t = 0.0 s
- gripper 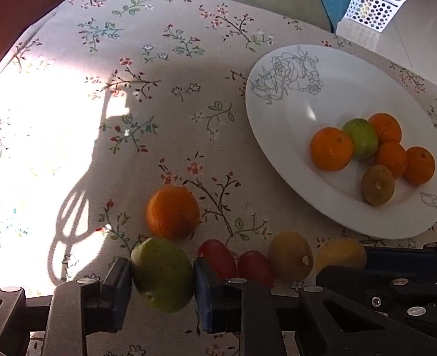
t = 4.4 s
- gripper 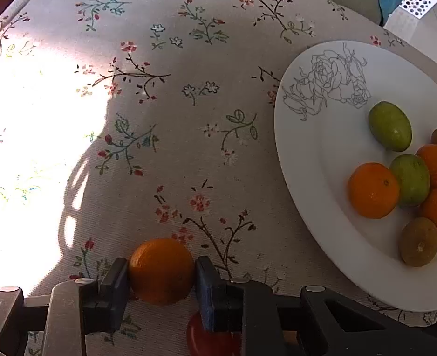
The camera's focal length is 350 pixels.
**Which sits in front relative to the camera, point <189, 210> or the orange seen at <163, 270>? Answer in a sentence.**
It's the orange seen at <163, 270>.

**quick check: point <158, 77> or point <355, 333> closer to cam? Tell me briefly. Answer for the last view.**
Point <355, 333>, I think.

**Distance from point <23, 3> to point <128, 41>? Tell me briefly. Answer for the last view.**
Straight line: 4.1 inches.

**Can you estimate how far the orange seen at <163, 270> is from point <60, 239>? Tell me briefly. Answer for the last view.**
Best guess: 2.5 inches.

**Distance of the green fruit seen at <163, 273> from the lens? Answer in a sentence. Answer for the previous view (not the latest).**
The camera is 5.4 inches from the green fruit seen at <163, 273>.

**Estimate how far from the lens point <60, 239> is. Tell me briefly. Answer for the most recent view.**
Depth: 6.4 inches.

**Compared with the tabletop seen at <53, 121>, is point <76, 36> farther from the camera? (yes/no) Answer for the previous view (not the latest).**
yes

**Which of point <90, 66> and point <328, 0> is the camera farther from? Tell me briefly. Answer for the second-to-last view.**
Looks like point <328, 0>.

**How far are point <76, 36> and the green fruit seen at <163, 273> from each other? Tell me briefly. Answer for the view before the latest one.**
Best guess: 10.0 inches.

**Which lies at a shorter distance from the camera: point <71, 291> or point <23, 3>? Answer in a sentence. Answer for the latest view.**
I'd say point <71, 291>.

